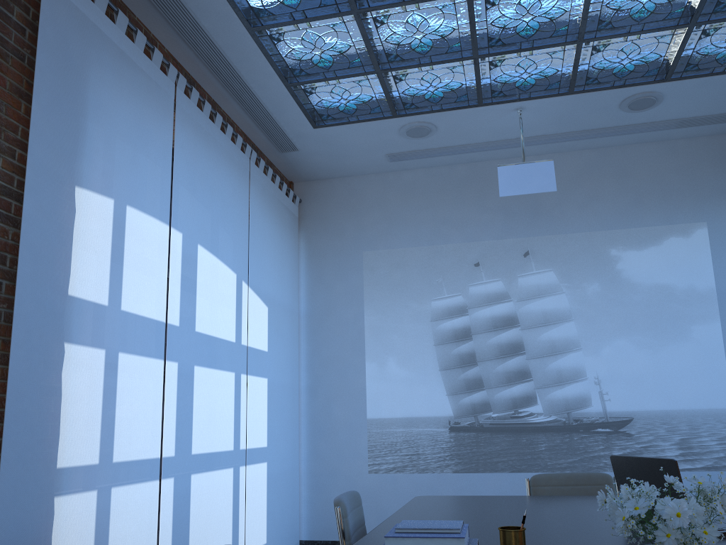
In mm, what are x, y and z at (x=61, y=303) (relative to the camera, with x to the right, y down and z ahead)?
(-1536, 29, 3199)

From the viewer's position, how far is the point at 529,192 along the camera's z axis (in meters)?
5.28

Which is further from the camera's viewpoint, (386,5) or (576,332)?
(576,332)

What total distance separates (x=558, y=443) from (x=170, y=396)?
3778 mm

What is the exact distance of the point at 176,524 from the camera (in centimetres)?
413

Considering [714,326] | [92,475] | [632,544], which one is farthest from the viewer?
[714,326]

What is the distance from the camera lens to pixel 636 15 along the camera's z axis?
4.43m

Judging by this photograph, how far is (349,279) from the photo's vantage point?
689 cm

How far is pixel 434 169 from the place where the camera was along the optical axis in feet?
22.6

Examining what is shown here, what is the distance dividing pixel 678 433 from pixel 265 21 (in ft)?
16.6

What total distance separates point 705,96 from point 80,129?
201 inches

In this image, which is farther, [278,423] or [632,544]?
[278,423]

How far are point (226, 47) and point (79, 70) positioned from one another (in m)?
1.44

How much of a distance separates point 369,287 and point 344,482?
206 centimetres

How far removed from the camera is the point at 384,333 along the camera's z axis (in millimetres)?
6680

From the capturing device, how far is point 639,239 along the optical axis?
627 centimetres

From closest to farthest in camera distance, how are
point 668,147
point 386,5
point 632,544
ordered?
point 632,544 → point 386,5 → point 668,147

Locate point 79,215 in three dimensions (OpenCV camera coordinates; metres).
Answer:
(-1.53, -0.44, 3.39)

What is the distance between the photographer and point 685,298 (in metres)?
6.07

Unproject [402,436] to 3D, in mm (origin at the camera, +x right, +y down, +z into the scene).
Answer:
(403, 1417, 6436)

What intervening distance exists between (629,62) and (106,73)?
12.8 ft

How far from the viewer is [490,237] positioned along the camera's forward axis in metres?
6.62

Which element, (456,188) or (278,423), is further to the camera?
(456,188)
